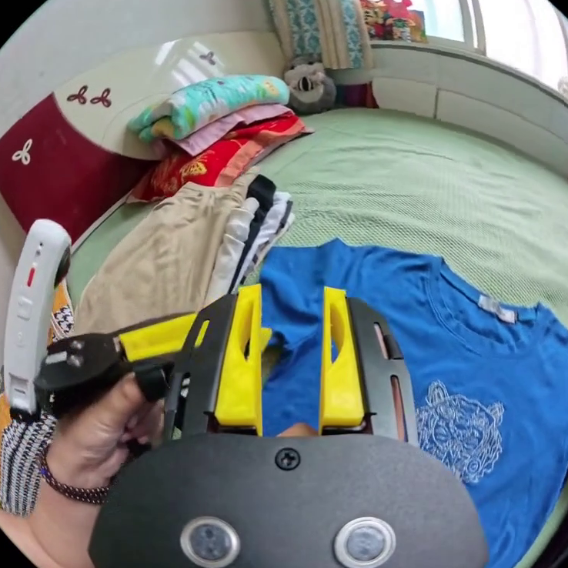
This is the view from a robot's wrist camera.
Which is closer to where the photo was taken from, pixel (271, 413) or pixel (429, 214)?
Answer:
pixel (271, 413)
Which is closer to where the photo was taken from, pixel (256, 142) or pixel (177, 208)?
Answer:
pixel (177, 208)
Which is closer to where the photo was taken from, pixel (133, 231) or pixel (439, 299)?
Answer:
pixel (439, 299)
Could you estimate how far pixel (311, 319) is from the camera (centimetres)?
Answer:
25.6
Please determine how far apart pixel (311, 319) and pixel (177, 208) are. I need it in centimetres.
Answer:
30.0
